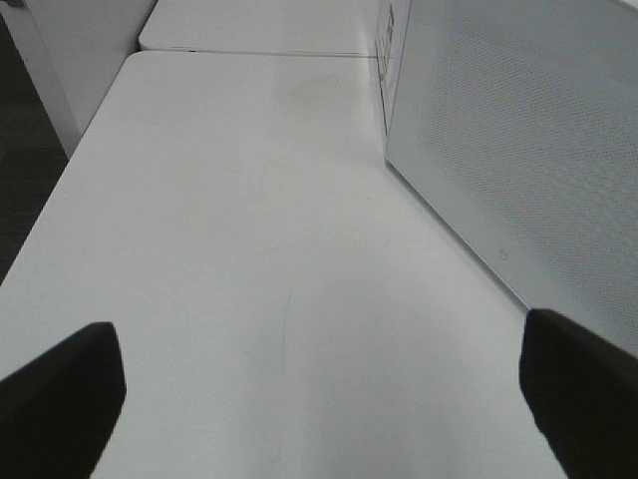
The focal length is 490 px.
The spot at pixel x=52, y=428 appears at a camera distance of 9 cm.
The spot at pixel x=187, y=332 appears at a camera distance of 40 cm.
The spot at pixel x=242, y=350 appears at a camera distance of 39 cm.
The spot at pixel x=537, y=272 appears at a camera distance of 39 cm.
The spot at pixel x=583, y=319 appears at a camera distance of 36 cm.
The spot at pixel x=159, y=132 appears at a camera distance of 58 cm.
